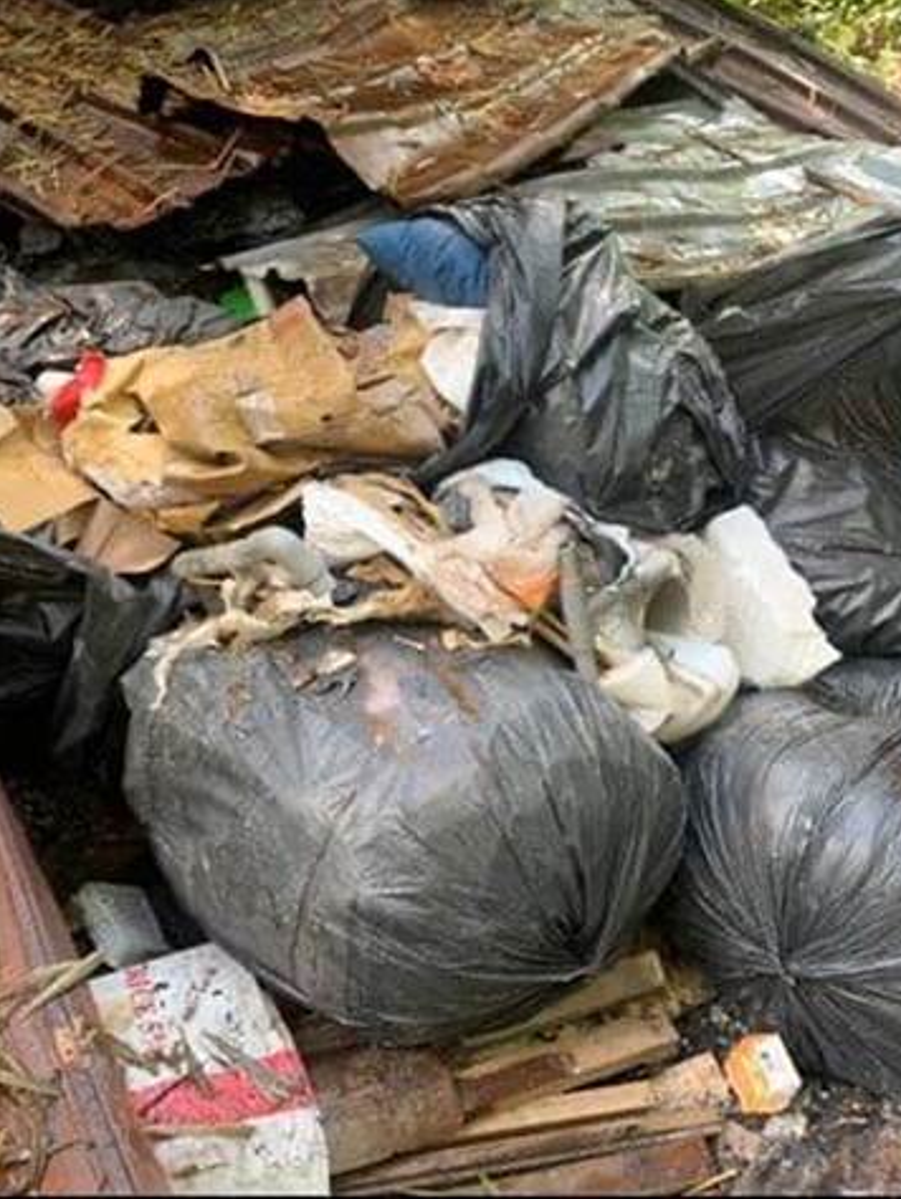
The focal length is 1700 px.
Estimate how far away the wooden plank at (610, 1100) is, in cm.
238.9
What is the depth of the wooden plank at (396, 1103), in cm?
231.6
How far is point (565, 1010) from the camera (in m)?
2.475
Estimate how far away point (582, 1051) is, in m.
2.445
